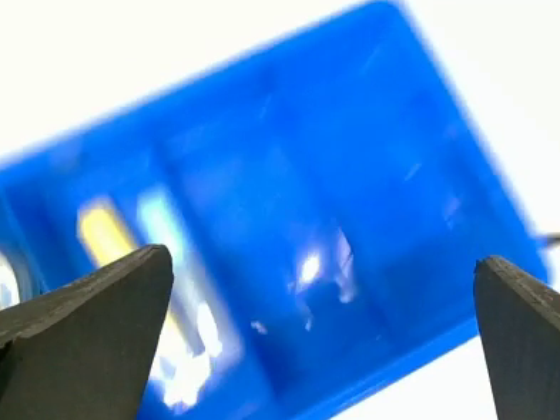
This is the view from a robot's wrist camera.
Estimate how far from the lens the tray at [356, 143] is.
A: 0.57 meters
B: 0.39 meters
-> B
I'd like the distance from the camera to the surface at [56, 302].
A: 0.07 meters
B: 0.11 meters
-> B
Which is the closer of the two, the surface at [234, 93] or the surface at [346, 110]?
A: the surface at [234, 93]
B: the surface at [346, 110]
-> A
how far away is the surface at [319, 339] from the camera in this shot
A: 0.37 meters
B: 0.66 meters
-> A
